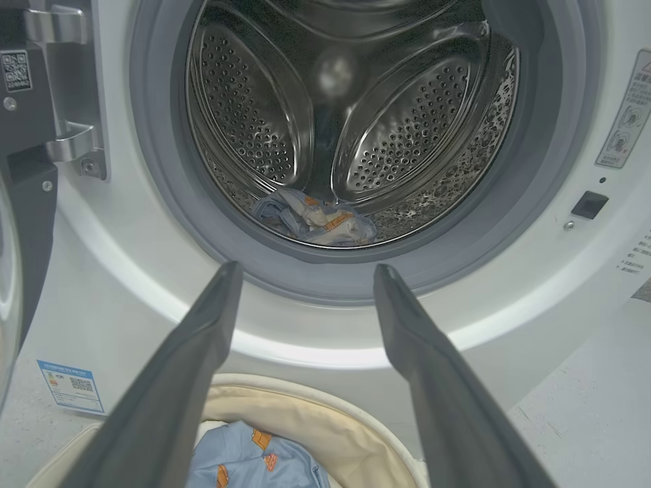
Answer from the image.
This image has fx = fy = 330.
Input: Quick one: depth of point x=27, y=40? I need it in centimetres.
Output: It's 17.0 cm away.
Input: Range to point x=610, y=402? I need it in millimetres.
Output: Roughly 787 mm from the viewpoint.
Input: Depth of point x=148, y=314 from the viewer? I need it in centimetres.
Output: Close to 33.3 cm.
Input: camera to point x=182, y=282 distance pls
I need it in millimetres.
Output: About 333 mm from the camera.
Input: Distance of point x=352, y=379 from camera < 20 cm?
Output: No
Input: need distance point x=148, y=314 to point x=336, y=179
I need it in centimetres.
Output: Approximately 42.8 cm.
